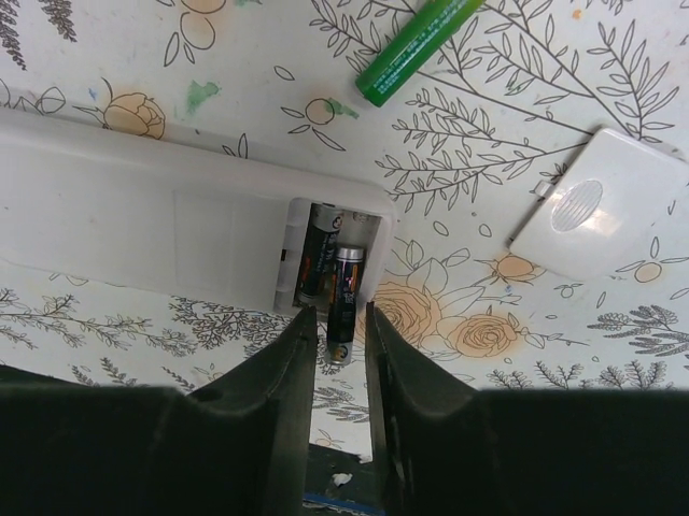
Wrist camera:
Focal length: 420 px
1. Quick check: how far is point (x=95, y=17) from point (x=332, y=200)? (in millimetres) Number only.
81
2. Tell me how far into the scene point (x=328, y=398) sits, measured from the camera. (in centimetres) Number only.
21.1
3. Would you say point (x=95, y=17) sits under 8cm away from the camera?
No
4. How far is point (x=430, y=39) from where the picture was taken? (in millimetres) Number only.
103
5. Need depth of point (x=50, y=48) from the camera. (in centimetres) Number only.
11.9
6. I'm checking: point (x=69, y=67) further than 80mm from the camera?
Yes
